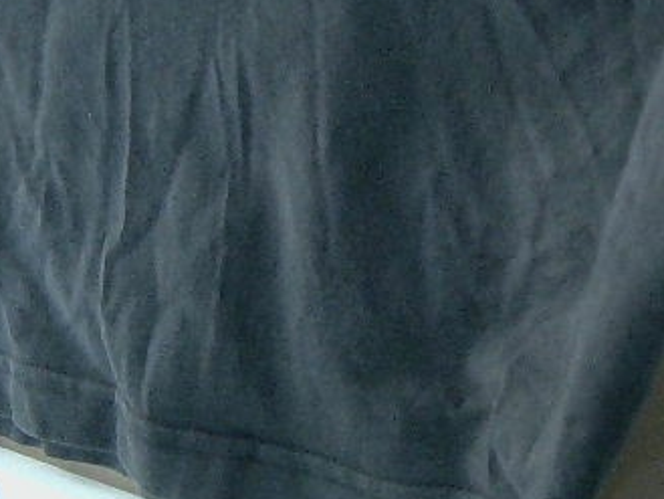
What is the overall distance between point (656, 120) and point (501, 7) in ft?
0.14

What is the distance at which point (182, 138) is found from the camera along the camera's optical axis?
0.843 ft

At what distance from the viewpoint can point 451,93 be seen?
203 mm

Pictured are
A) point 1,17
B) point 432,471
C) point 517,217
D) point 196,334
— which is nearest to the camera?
point 517,217

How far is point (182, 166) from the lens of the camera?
0.849ft

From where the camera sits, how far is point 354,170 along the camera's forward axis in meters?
0.22

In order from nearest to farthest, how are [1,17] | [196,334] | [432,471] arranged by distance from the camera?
[432,471], [196,334], [1,17]

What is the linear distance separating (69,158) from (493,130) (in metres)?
0.14

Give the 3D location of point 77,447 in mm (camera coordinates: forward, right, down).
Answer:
(304, -79, 62)

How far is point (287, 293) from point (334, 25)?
0.07m

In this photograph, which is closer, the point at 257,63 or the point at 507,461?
the point at 507,461

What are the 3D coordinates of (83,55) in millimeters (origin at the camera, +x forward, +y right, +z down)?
(275, -70, -55)

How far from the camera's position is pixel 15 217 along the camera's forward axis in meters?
0.31

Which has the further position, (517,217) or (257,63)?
(257,63)

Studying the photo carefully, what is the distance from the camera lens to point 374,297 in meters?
0.22

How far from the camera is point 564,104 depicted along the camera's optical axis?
7.36 inches

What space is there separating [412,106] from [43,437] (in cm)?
17.7

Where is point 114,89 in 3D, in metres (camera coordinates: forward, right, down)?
(0.270, -0.060, -0.045)

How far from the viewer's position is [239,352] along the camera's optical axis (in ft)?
0.82

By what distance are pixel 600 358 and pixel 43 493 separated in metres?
0.21

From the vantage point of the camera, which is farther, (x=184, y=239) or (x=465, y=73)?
(x=184, y=239)

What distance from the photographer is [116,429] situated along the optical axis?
0.29 metres

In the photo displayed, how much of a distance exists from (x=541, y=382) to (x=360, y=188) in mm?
62
